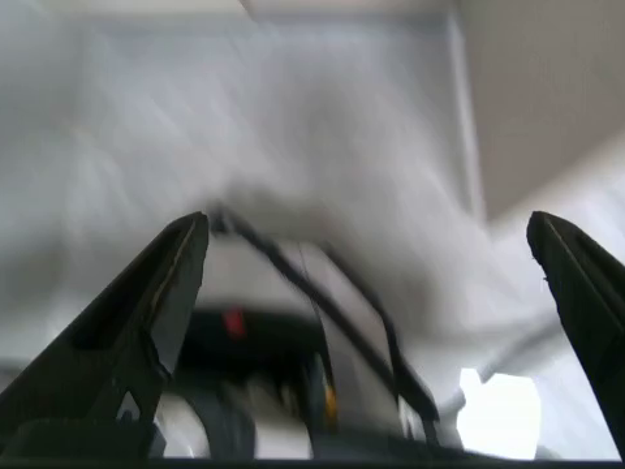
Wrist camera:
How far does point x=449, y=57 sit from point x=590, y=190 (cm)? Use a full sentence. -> Between point x=590, y=190 and point x=449, y=57, the distance is 37.5 centimetres.
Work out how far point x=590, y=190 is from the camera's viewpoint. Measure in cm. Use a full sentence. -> Point x=590, y=190 is at a depth of 76.6 centimetres.
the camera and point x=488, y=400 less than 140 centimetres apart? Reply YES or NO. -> YES
